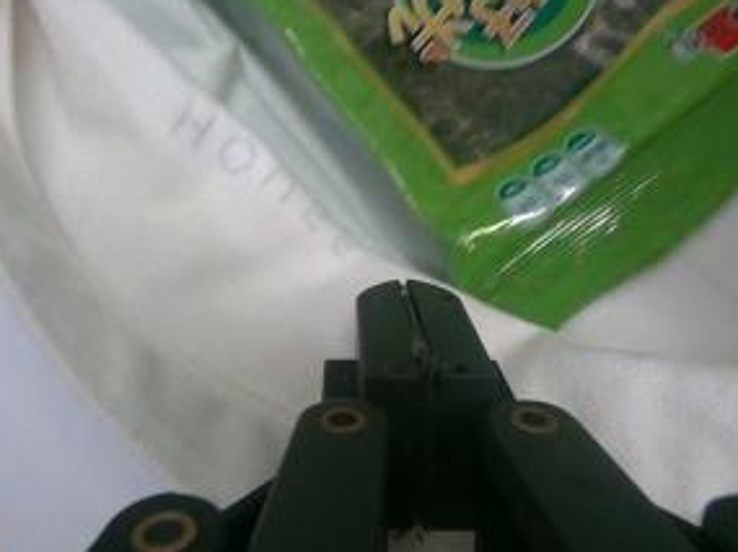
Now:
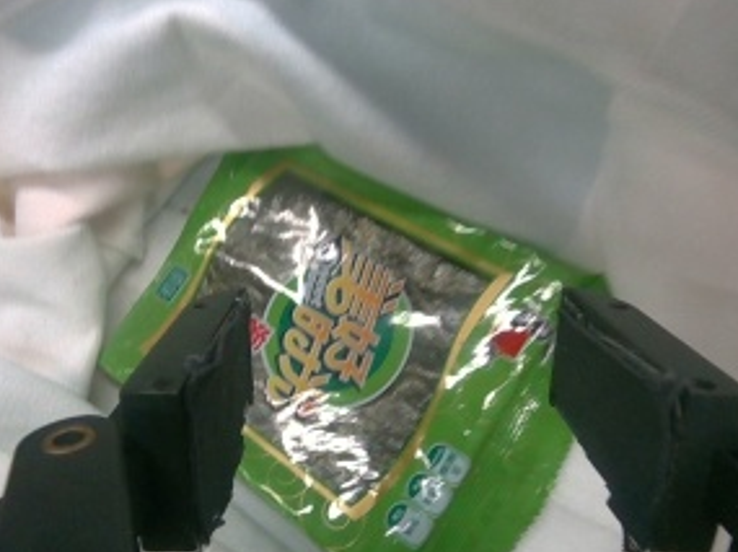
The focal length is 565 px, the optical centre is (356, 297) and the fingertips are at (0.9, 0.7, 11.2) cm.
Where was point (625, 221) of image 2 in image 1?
out of view
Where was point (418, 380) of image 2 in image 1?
[585, 56]
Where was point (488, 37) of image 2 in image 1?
out of view
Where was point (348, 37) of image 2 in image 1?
out of view
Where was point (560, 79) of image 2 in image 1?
out of view
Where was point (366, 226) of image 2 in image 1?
out of view
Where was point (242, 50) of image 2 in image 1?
out of view
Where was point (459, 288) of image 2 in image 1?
out of view
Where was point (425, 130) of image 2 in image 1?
out of view
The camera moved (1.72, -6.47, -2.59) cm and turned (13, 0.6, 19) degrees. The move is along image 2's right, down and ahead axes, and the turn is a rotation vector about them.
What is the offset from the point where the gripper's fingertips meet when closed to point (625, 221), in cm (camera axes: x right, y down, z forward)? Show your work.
Match in image 1: out of view, so can't triangulate
Depth ≈ 15.5 cm
Right of the camera = (x - centre x) * depth / focal length = (625 - 356) * 15.5 / 565 = 7.4 cm
Down from the camera = (y - centre y) * depth / focal length = (221 - 297) * 15.5 / 565 = -2.1 cm
Offset = (right, down, depth) - fingertips = (7.4, -2.1, 15.5) - (0.9, 0.7, 11.2) = (6.5, -2.8, 4.3) cm
Between the fingers? no
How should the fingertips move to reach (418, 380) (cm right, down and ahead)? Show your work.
Match in image 1: (585, 56)
Lens distortion: small
Without the rotation = (585, 56) rotated by (-13, -0.6, -19) degrees = (497, 141)
Disparity in y = 141 - 380 = -239 px
Pixels from centre = 141 - 297 = -156 px
Depth = (focal length * move down - pixels from centre * move ahead) / disparity = (565 * (-6.47) - (-156) * (-2.59)) / (-239) = (-3655.55 - 404.04) / (-239) = -4059.59 / (-239) = 17.0 cm
Right of the camera = (x - centre x) * depth / focal length = (418 - 356) * 17.0 / 565 = 1.9 cm
Down from the camera = (y - centre y) * depth / focal length = (380 - 297) * 17.0 / 565 = 2.5 cm
Offset = (right, down, depth) - fingertips = (1.9, 2.5, 17.0) - (0.9, 0.7, 11.2) = (1.0, 1.8, 5.8) cm
Between the fingers? no
